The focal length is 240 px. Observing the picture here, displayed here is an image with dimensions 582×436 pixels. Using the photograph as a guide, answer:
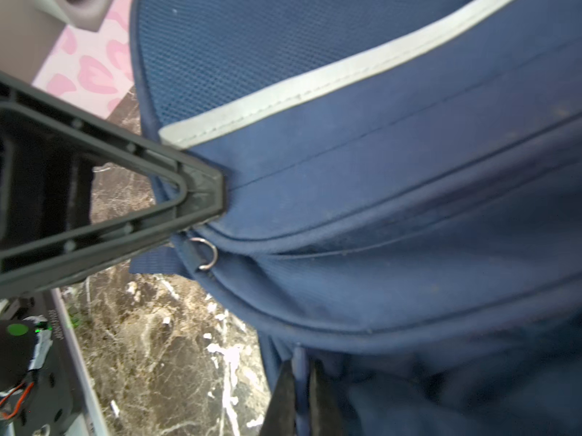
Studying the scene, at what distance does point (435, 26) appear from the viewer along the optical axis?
3.51 inches

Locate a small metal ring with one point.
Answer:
[207, 253]

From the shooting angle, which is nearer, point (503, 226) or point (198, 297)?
point (503, 226)

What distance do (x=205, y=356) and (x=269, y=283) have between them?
150 mm

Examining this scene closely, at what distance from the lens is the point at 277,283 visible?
0.095 meters

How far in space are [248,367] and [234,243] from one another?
13.4cm

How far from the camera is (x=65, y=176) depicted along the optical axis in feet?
0.320

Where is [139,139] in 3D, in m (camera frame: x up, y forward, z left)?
(0.026, 0.088, 0.053)

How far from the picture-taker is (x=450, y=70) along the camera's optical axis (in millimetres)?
84

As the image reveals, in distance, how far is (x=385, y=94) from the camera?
8.9 centimetres

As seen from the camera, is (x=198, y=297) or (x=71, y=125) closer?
(x=71, y=125)

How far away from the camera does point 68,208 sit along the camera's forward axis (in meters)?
0.097

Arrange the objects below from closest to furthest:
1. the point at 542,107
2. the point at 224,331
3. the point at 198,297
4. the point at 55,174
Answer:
the point at 542,107, the point at 55,174, the point at 224,331, the point at 198,297

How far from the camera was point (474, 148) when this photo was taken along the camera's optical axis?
77mm

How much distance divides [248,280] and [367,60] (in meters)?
0.091

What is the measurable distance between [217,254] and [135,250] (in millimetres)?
29

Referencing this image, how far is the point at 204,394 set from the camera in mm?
193

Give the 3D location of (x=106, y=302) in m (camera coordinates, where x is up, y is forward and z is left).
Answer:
(-0.086, 0.273, 0.199)
